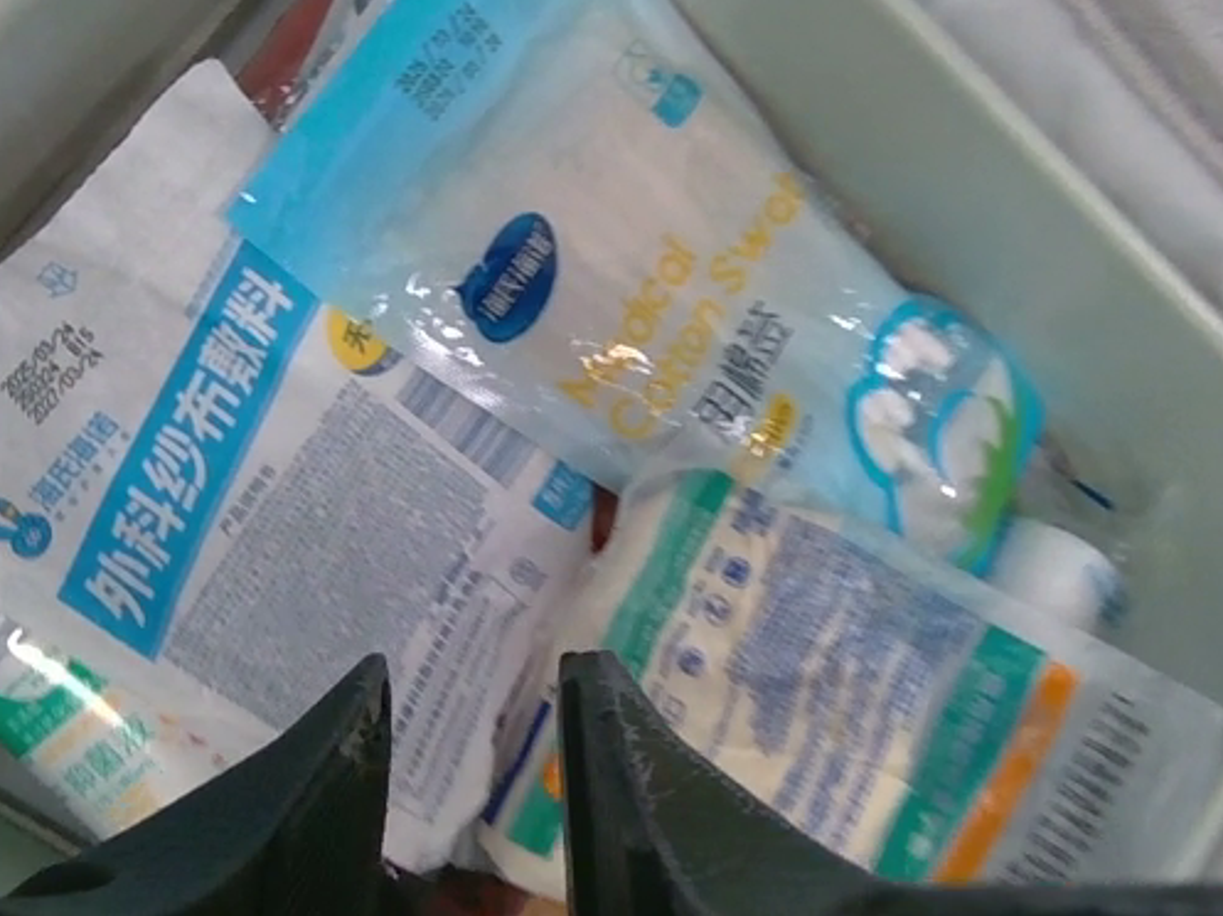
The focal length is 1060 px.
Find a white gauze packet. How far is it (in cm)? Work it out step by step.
Location: (205, 486)
Endpoints: (18, 251), (494, 732)
Apparent size = √((494 - 18)² + (732 - 251)²) = 677 px
Physical size ≈ 11.0 cm
Distance = focal length × physical size / apparent size = 1060 × 11.0 / 677 = 17.2 cm
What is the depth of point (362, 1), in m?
0.191
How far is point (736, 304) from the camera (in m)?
0.208
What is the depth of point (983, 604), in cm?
21.0
